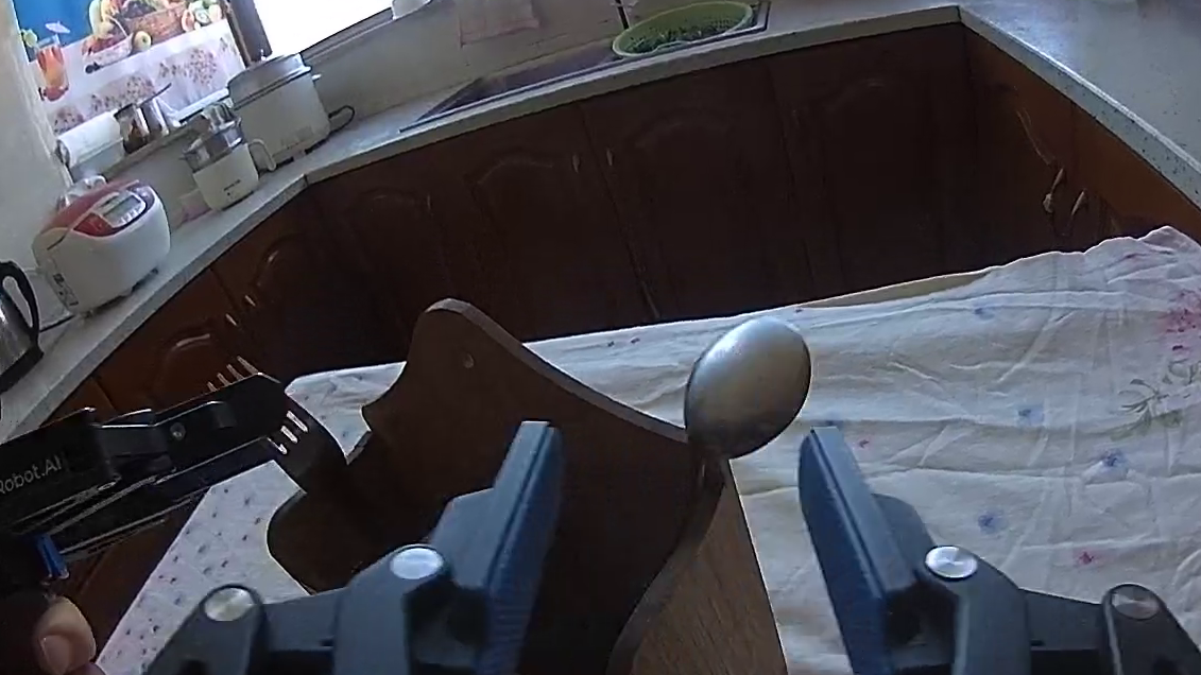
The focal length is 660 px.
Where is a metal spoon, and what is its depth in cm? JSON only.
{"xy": [749, 383], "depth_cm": 15.8}
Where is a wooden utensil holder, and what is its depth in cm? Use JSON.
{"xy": [654, 671], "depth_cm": 12.4}
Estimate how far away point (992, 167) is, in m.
0.993
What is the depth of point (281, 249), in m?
1.264
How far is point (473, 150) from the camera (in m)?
1.261
